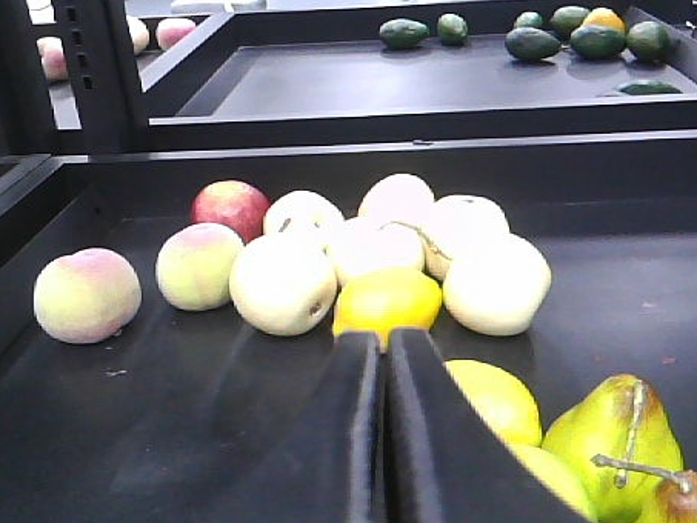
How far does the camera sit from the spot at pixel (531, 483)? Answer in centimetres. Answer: Its depth is about 8 cm.
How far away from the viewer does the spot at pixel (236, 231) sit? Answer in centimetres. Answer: 73 cm, roughly.
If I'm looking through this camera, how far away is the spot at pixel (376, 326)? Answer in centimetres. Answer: The spot at pixel (376, 326) sits about 57 cm away.
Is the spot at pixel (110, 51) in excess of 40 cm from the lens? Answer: yes
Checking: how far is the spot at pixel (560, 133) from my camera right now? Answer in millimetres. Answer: Approximately 886 mm.
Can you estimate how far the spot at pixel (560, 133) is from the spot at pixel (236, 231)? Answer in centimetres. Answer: Just about 41 cm.
